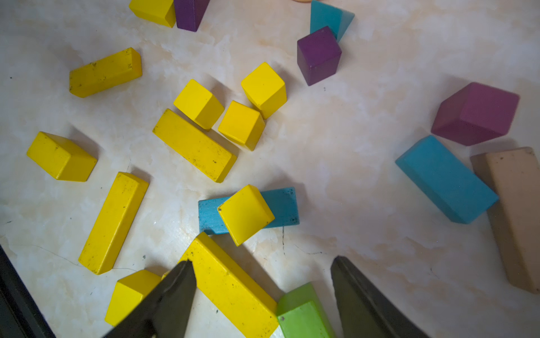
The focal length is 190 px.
[request] What's the real length of the yellow block seen at [119, 68], longest dimension (millimetres)? Leave out the unit.
[reply] 95
[request] Work out how far the yellow cube seen at [62, 159] is from the camera's viewpoint. (Unit: millimetres) Leave out the unit.
[reply] 198
[request] how far is the yellow cube seen at [62, 159] from the yellow block seen at [119, 68] in real life
(Unit: millimetres) Leave out the unit.
[reply] 111
[request] Could you estimate how far the long yellow bar seen at [225, 284] is from the camera (millimetres)? Leave out the unit.
[reply] 152
